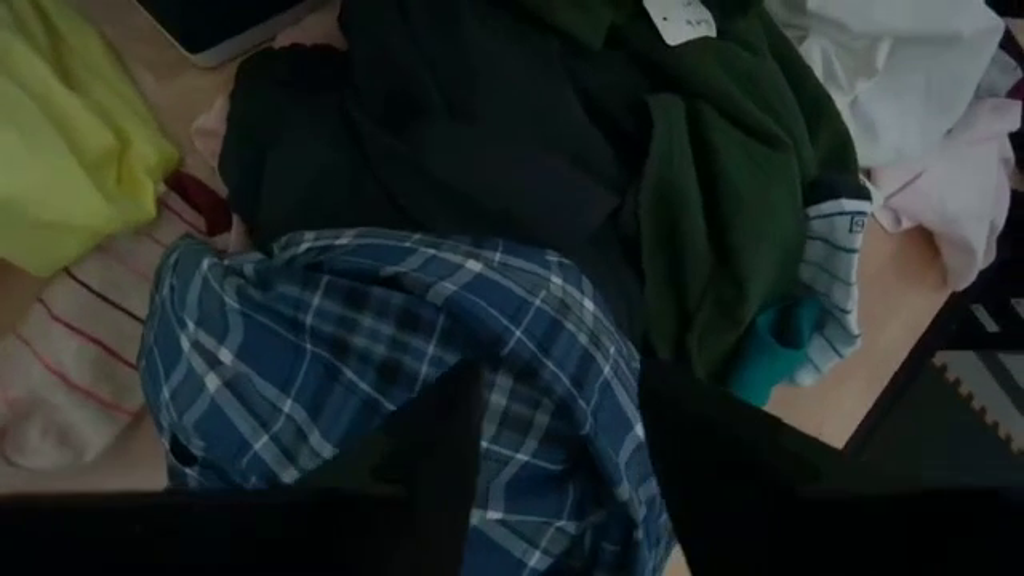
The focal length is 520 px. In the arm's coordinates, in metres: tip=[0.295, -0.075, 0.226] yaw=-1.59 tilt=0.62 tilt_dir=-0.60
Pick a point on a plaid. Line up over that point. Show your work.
Plaid: pixel (304, 335)
Going straight down, the gripper lands at: (399, 378)
Offset right in the image ≈ -0.052 m
Offset up in the image ≈ 0.014 m
Image right, in the arm's axes = (cos(yaw), sin(yaw)) = (cos(-1.59), sin(-1.59)) = (-0.019, -1.000)
Image up, in the arm's axes = (-sin(yaw), cos(yaw)) = (1.000, -0.019)
Move = offset right × image right + offset up × image up = -0.052 × (-0.019, -1.000) + 0.014 × (1.000, -0.019) = (0.015, 0.052) m
Goal = tip + move = (0.295, -0.075) + (0.015, 0.052) = (0.310, -0.023) m
Distance to move = √(0.015² + 0.052²) = 0.054 m
Lined up already (within 0.02 m)? 0.054 ≥ 0.02, so no
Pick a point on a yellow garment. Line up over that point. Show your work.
Yellow garment: pixel (87, 152)
Going straight down, the gripper lands at: (399, 378)
Offset right in the image ≈ -0.160 m
Offset up in the image ≈ 0.110 m
Image right, in the arm's axes = (cos(yaw), sin(yaw)) = (cos(-1.59), sin(-1.59)) = (-0.019, -1.000)
Image up, in the arm's axes = (-sin(yaw), cos(yaw)) = (1.000, -0.019)
Move = offset right × image right + offset up × image up = -0.160 × (-0.019, -1.000) + 0.110 × (1.000, -0.019) = (0.113, 0.158) m
Goal = tip + move = (0.295, -0.075) + (0.113, 0.158) = (0.408, 0.083) m
Distance to move = √(0.113² + 0.158²) = 0.194 m
Lined up already (within 0.02 m)? 0.194 ≥ 0.02, so no
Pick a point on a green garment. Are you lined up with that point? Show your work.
Green garment: pixel (748, 128)
Going straight down, the gripper lands at: (399, 378)
Offset right in the image ≈ 0.175 m
Offset up in the image ≈ 0.141 m
Image right, in the arm's axes = (cos(yaw), sin(yaw)) = (cos(-1.59), sin(-1.59)) = (-0.019, -1.000)
Image up, in the arm's axes = (-sin(yaw), cos(yaw)) = (1.000, -0.019)
Move = offset right × image right + offset up × image up = 0.175 × (-0.019, -1.000) + 0.141 × (1.000, -0.019) = (0.138, -0.178) m
Goal = tip + move = (0.295, -0.075) + (0.138, -0.178) = (0.433, -0.253) m
Distance to move = √(0.138² + (-0.178)²) = 0.225 m
Lined up (within 0.02 m)? 0.225 ≥ 0.02, so no
